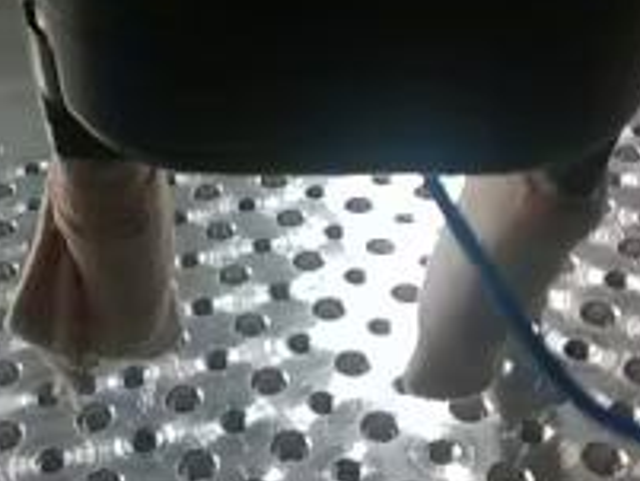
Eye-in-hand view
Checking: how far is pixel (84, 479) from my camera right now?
~19.9 centimeters.
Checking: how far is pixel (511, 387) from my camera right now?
~21.6 centimeters.
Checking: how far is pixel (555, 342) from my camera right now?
~22.8 centimeters.
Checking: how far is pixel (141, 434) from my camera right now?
~20.8 centimeters.
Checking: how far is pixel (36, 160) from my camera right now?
~29.9 centimeters.
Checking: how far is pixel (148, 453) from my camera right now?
~20.4 centimeters.
